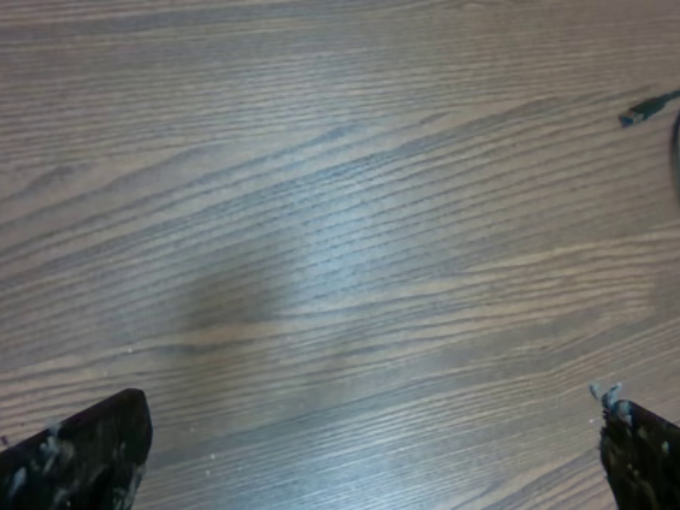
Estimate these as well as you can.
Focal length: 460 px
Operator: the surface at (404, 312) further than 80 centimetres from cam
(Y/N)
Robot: N.
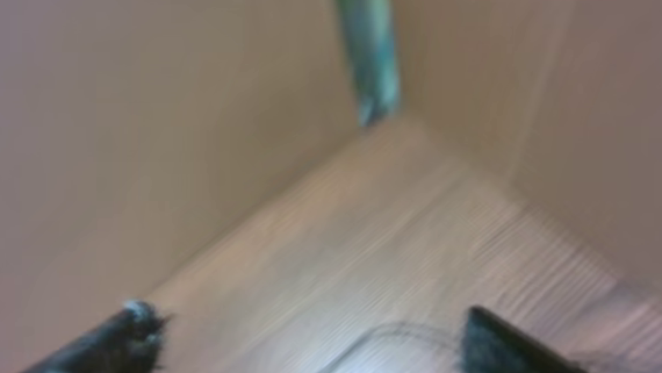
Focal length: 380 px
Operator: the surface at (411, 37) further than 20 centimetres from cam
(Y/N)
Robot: Y.
